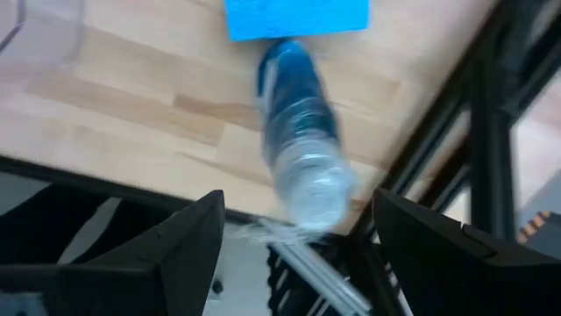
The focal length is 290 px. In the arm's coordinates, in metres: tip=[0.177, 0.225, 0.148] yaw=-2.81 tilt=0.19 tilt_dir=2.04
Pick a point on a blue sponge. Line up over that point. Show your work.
Blue sponge: at (296, 16)
Going straight down, the gripper lands at: (306, 204)
Offset right in the image ≈ 0.006 m (measured in the arm's xy plane; from this camera angle, the point appears left of the landing spot)
Offset up in the image ≈ 0.052 m
Image right, in the arm's axes = (cos(yaw), sin(yaw)) = (cos(-2.81), sin(-2.81)) = (-0.946, -0.326)
Image up, in the arm's axes = (-sin(yaw), cos(yaw)) = (0.326, -0.946)
Move = offset right * image right + offset up * image up = 0.006 * (-0.946, -0.326) + 0.052 * (0.326, -0.946) = (0.011, -0.051) m
Target = tip + move = (0.177, 0.225) + (0.011, -0.051) = (0.188, 0.174) m
Length of the move = sqrt(0.011^2 + (-0.051)^2) = 0.052 m
Lined up already (within 0.02 m)? 0.052 >= 0.02, so no
